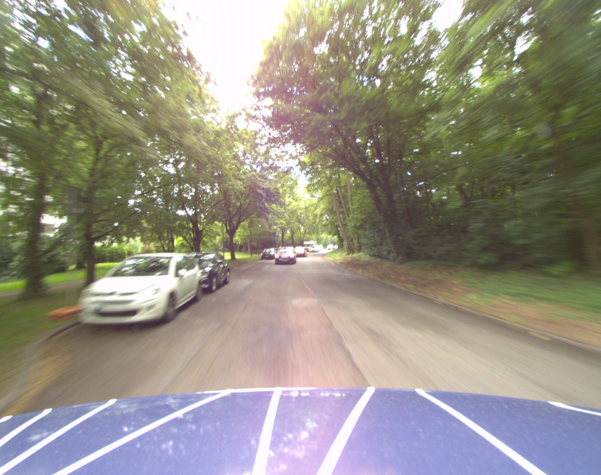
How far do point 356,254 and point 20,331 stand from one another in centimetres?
2554

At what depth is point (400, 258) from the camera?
15.1 metres

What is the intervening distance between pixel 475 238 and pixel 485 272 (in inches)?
88.9

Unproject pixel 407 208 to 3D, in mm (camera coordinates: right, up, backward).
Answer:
(6821, 1858, -18537)

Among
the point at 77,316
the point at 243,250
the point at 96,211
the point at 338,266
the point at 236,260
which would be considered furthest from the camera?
the point at 243,250

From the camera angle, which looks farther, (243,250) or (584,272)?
(243,250)

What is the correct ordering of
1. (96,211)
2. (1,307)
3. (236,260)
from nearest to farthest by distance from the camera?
(1,307) < (96,211) < (236,260)

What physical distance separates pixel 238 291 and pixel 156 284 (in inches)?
212

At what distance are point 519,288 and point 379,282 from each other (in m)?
5.35

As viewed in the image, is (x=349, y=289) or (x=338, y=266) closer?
(x=349, y=289)

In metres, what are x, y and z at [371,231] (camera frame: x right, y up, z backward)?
(5.17, 0.42, -21.14)

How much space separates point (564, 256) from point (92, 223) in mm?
17942

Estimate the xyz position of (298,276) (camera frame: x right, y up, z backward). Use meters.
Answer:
(-0.17, -2.37, -16.57)

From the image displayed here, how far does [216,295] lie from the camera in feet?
32.7

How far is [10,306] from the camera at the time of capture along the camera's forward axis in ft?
26.1

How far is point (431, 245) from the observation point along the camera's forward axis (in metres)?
14.0

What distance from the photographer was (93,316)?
4795 millimetres

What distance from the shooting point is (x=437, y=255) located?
12926 mm

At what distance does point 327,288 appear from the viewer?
452 inches

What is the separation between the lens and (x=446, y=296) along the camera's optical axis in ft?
28.2

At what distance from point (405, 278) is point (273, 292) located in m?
5.86

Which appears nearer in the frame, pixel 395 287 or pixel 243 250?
pixel 395 287

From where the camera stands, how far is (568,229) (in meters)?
7.10
